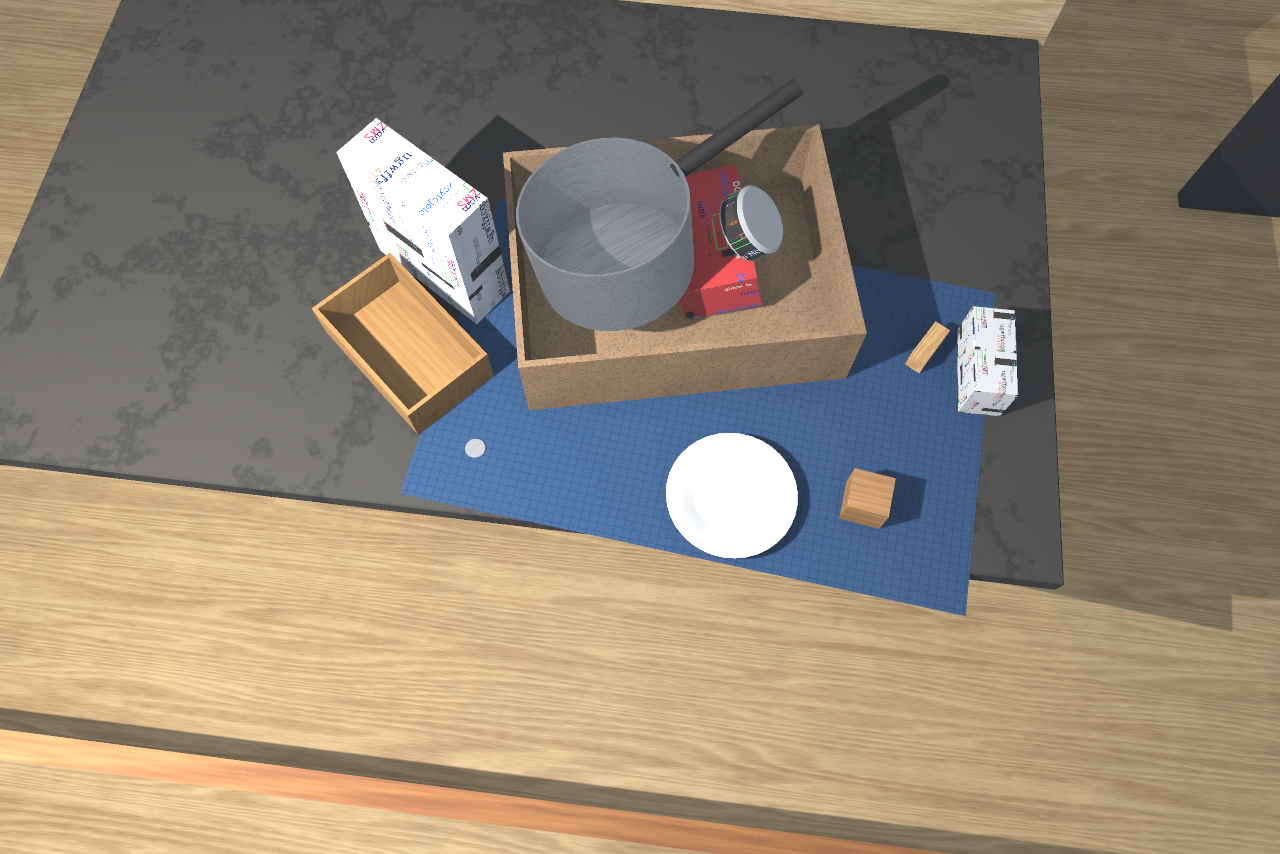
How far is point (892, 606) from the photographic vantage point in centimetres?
175.4

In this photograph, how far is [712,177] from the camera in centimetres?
122.9

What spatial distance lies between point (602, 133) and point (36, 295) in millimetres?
781

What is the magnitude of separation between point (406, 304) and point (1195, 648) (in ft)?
4.882

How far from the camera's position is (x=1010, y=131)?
4.487 feet

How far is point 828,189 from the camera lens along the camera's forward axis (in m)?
1.183

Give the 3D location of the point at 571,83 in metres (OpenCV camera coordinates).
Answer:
(-0.099, -0.497, 1.398)

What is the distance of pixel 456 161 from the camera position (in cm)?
134.5

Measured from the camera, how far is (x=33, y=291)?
126.3 cm

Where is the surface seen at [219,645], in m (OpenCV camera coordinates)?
(-0.751, 0.390, 1.723)

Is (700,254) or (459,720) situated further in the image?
(459,720)

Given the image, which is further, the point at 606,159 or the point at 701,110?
the point at 701,110

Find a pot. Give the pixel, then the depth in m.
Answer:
(620,223), 1.222 m

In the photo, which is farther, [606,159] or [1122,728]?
[1122,728]

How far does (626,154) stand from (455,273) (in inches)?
9.80

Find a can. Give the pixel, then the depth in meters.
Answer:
[751,223], 1.129 meters

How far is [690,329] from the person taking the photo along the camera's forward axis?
1.241m

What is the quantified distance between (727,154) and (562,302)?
0.310 m

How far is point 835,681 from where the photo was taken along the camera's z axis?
1703 mm
